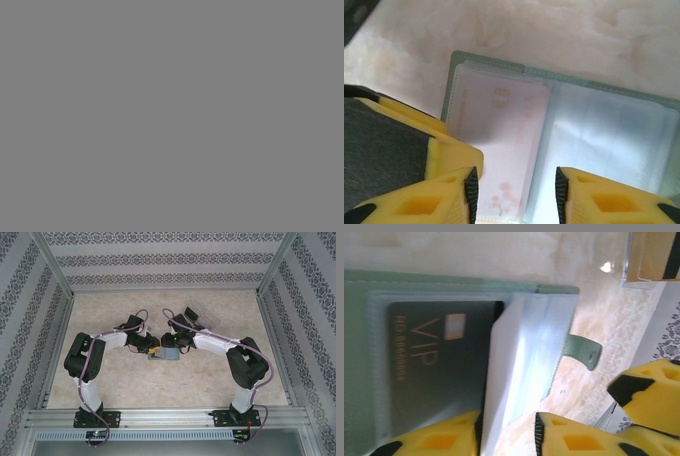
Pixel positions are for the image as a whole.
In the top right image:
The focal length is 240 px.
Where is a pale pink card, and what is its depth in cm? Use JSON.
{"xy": [498, 129], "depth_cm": 16.0}
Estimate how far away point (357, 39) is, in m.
0.238
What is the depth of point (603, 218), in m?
0.057
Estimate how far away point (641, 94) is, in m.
0.131
